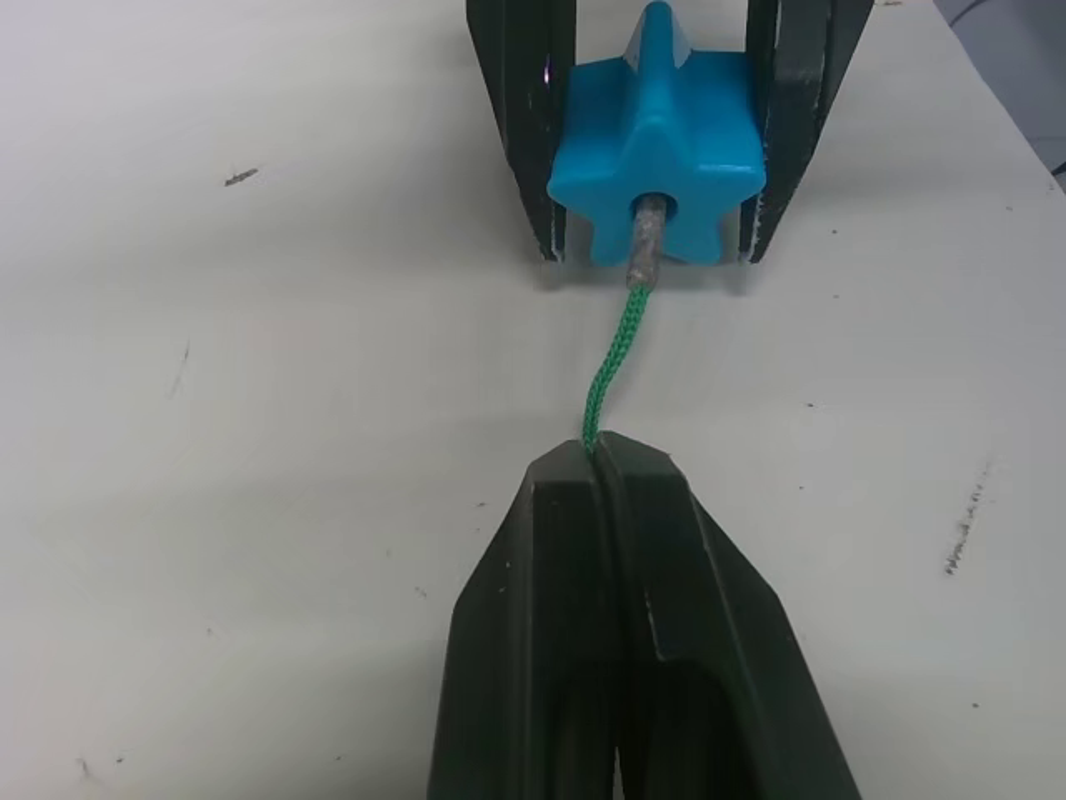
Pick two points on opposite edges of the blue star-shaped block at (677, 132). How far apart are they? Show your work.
Actual span ≈ 2.9 cm
Edges: (564, 134), (757, 131)
Span in the image = sqrt((757 - 564)^2 + (134 - 131)^2) = 193 px
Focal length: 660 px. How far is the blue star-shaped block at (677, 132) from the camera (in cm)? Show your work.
Depth = focal length * actual span / span in the image = 660 * 2.9 / 193 = 9.9 cm
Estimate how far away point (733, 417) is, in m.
0.10
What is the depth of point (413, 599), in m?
0.09
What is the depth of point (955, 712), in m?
0.08
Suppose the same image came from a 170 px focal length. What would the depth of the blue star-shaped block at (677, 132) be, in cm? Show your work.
Depth = focal length * actual span / span in the image = 170 * 2.9 / 193 = 2.6 cm
